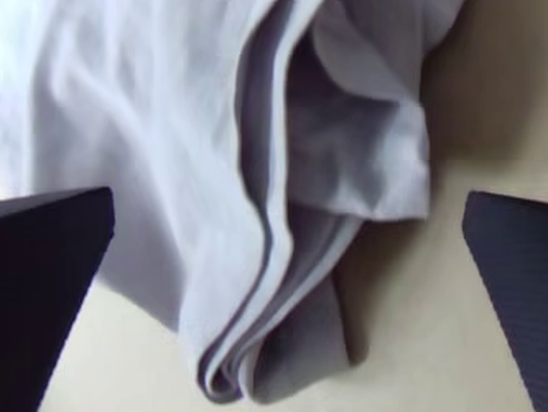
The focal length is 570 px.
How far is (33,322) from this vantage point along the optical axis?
8.2 centimetres

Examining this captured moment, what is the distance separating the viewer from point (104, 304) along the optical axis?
0.293m

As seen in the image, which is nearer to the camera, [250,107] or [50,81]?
[250,107]

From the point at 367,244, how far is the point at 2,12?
23.0 centimetres

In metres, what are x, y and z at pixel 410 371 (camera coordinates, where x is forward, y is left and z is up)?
(0.164, -0.040, -0.052)

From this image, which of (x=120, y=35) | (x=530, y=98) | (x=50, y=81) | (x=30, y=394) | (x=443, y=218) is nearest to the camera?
(x=30, y=394)

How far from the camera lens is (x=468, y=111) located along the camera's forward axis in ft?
0.469

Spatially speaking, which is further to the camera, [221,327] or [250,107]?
[221,327]

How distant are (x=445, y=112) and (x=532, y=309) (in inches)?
2.95

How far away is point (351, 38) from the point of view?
0.411 feet

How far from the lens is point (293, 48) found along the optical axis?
12.4cm

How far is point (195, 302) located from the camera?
17.8 cm

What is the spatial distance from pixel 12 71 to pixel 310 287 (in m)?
0.189

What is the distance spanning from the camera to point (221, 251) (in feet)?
0.551

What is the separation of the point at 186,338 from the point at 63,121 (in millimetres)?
93

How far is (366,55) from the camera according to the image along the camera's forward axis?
12.7cm

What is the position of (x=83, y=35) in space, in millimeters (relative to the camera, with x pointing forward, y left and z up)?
(190, 70, 59)

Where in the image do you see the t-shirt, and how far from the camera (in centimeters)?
(193, 0), 14.0 centimeters
